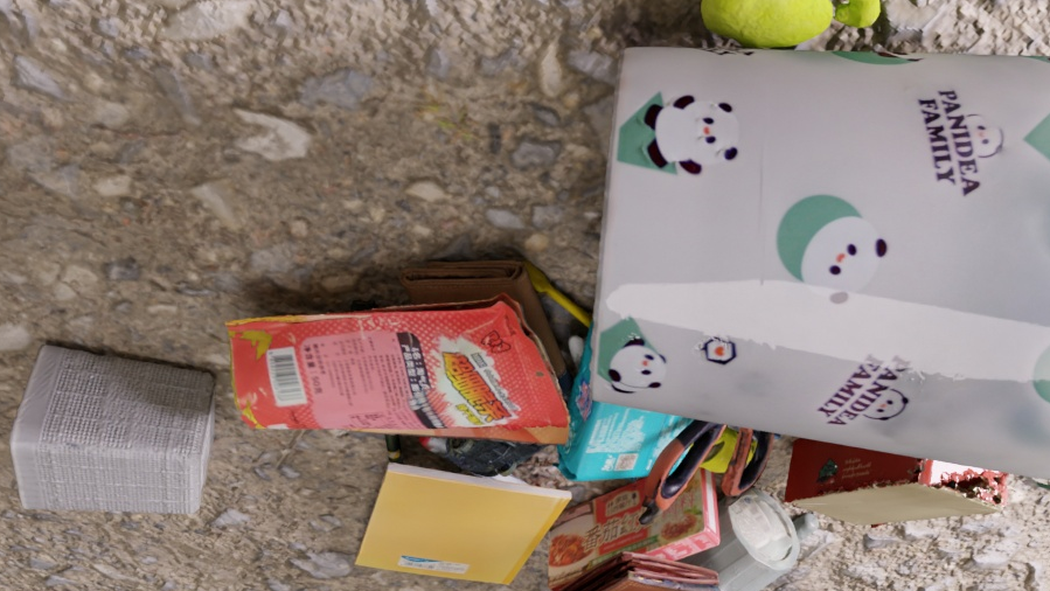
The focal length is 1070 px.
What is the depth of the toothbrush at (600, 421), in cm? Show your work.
Edge pixels: (588, 341), (588, 481)
True size across the view ≈ 10.5 cm
Size in the image = 481 − 341 = 140 px
Distance = focal length × true size / size in the image = 1070 × 10.5 / 140 = 80.2 cm
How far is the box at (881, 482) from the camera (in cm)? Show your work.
Edge pixels: (787, 472), (1001, 508)
True size across the view ≈ 15.9 cm
Size in the image = √((1001 − 787)² + (508 − 472)²) = 217 px
Distance = focal length × true size / size in the image = 1070 × 15.9 / 217 = 78.4 cm
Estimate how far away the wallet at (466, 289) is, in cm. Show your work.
Edge pixels: (401, 277), (569, 375)
True size across the view ≈ 13.0 cm
Size in the image = √((569 − 401)² + (375 − 277)²) = 194 px
Distance = focal length × true size / size in the image = 1070 × 13.0 / 194 = 71.7 cm
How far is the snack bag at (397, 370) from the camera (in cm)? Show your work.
Edge pixels: (231, 355), (556, 375)
True size across the view ≈ 21.3 cm
Size in the image = √((556 − 231)² + (375 − 355)²) = 326 px
Distance = focal length × true size / size in the image = 1070 × 21.3 / 326 = 69.9 cm
